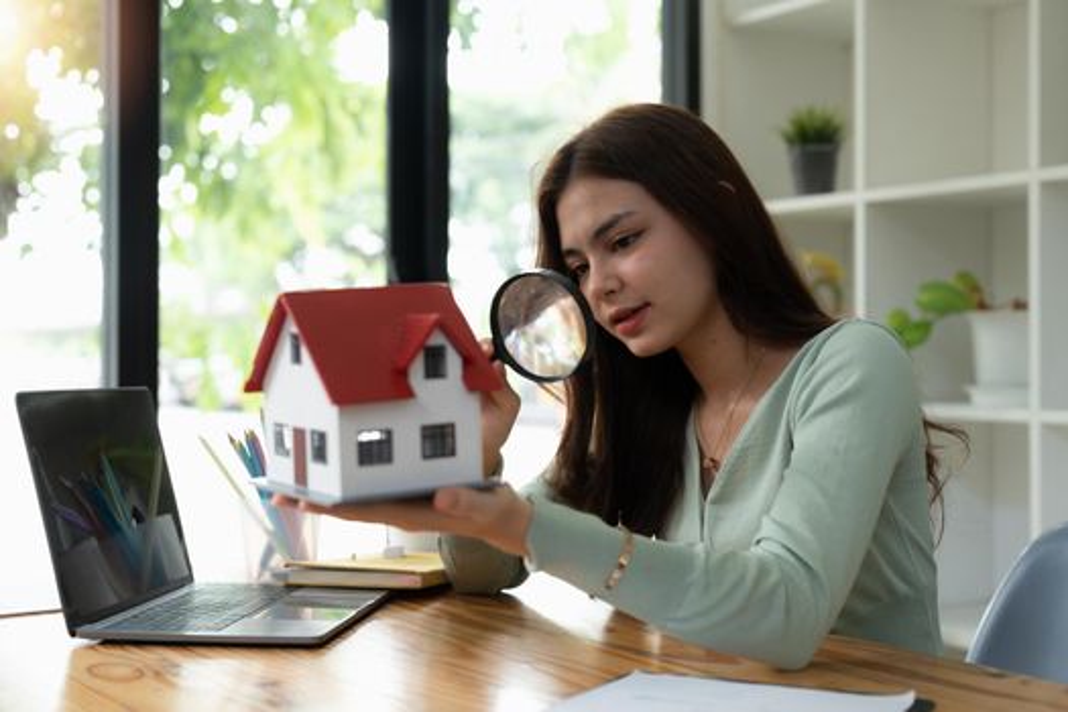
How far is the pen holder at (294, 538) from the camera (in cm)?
175.7
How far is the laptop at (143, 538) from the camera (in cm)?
143.7
